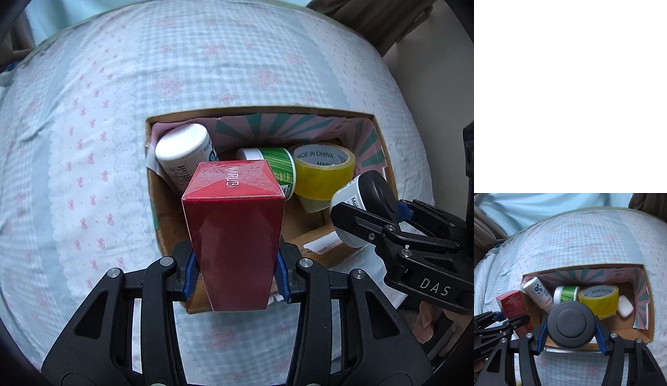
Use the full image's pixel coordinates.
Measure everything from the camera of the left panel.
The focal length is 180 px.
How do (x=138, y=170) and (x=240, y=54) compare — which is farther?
(x=240, y=54)

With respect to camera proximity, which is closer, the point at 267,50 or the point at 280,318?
the point at 280,318

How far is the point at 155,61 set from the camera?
25.6 centimetres

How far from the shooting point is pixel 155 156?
0.147 metres

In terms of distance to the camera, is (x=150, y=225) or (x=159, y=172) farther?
(x=150, y=225)

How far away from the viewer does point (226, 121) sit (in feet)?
0.573

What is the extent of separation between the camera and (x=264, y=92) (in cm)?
29.3

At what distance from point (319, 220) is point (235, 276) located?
0.224 m

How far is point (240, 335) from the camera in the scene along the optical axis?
212 millimetres

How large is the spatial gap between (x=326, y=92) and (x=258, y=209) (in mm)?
391

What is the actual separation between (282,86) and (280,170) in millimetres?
206

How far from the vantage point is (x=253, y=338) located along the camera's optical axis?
21.3 cm

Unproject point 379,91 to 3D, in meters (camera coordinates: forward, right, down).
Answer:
(0.408, 0.471, -0.306)

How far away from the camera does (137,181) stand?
22.4cm

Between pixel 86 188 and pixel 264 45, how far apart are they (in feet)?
1.466

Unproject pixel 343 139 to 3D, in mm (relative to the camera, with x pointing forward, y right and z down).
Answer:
(288, 197, -82)

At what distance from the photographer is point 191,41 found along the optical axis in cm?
28.1
